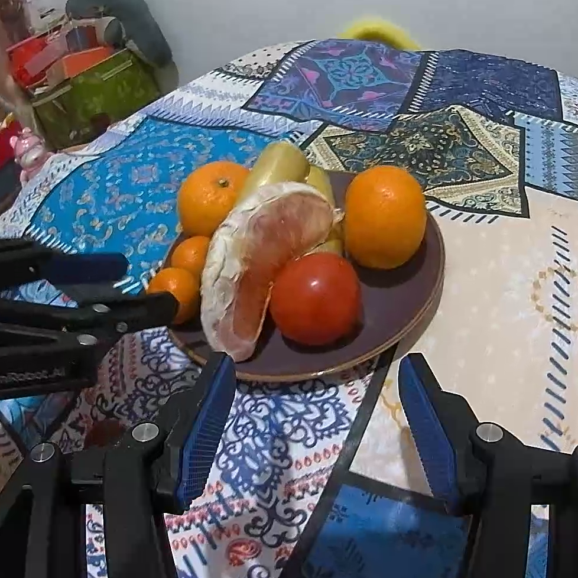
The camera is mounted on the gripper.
**Question:** In the picture, is the peeled pomelo wedge seen at (260, 260) further left or further right than the dark brown plate seen at (419, 284)?
**Answer:** left

**Question:** When the dark brown plate seen at (419, 284) is moved to the red tomato seen at (317, 296), does it go right or left in the photo?
**Answer:** left

**Question:** In the picture, would the dark brown plate seen at (419, 284) be moved right or left to get to the long yellow-green fruit seen at (275, 165)?
**Answer:** left

**Question:** in the photo, does the red tomato seen at (317, 296) have to go down or up to get to the long yellow-green fruit seen at (275, 165)?
**Answer:** up

